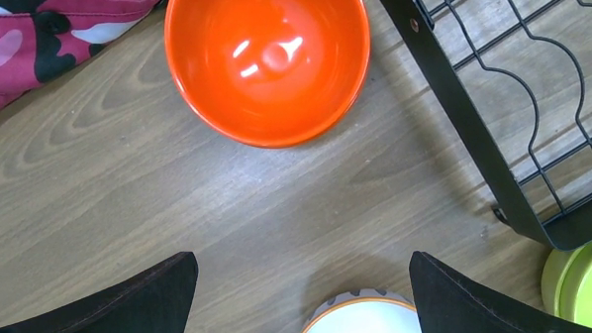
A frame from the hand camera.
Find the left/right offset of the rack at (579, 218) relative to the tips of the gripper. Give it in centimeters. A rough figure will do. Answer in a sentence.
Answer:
Centering the tool tip on the rack at (579, 218) calls for a sideways translation of 17 centimeters right.
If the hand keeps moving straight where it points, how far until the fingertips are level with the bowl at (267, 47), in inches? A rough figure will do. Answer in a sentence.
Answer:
Only counting the approach direction, the bowl at (267, 47) is forward of the fingertip plane by 6 inches.
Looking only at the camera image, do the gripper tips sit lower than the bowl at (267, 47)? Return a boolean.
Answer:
True.
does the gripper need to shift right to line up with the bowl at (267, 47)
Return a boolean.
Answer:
false
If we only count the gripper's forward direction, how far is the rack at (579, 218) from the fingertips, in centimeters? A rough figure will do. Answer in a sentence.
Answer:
Looking down the gripper's axis, the fingertips are behind the rack at (579, 218) by 7 centimeters.
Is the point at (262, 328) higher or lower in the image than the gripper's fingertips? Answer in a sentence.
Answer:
The point at (262, 328) is lower in the image.
